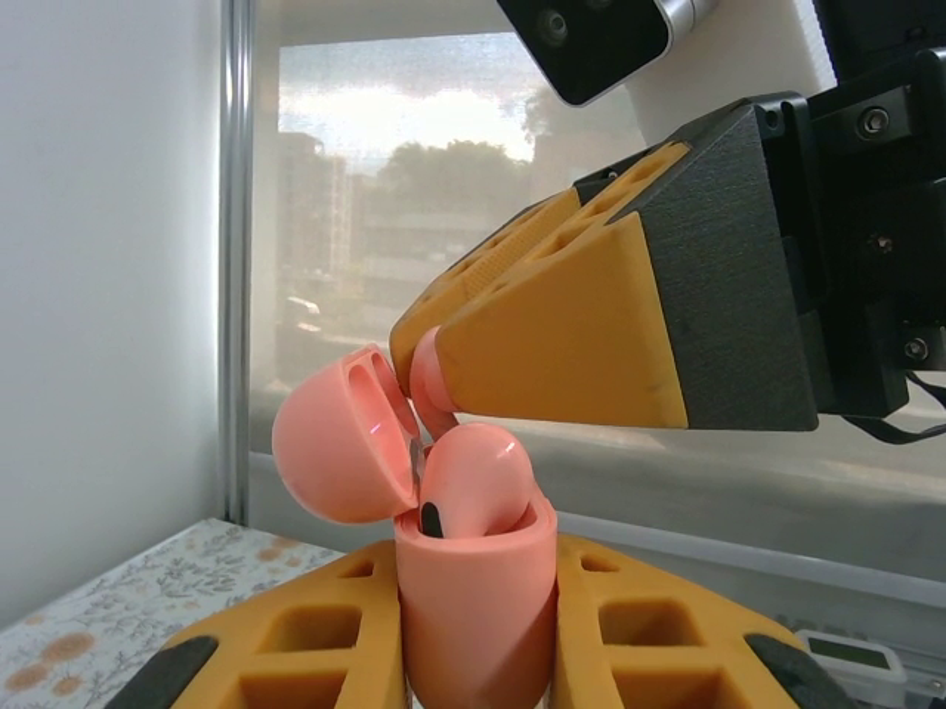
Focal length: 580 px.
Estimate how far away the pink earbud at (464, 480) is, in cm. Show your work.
True span ≈ 1.5 cm
Edge pixels: (422, 480), (534, 480)
Span in the image = 534 − 422 = 112 px
Distance from the camera = focal length × true span / span in the image = 580 × 1.5 / 112 = 7.8 cm
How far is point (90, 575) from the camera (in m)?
0.675
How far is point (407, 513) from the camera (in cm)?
7.5
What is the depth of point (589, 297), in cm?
9.1
